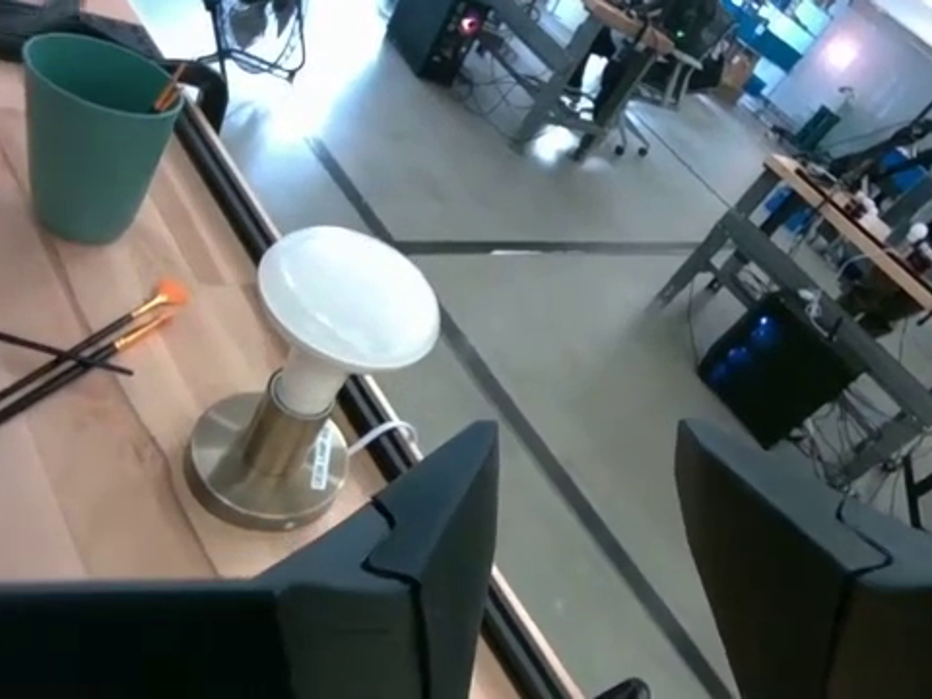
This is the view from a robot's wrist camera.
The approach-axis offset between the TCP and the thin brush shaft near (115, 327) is 0.301m.
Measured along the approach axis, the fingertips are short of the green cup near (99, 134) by 0.317m.
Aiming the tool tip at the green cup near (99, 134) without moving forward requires 0.288m left and 0.041m up.
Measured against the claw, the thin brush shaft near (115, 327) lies left.
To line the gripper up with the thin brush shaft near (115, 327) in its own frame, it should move 0.297m left and 0.081m down.
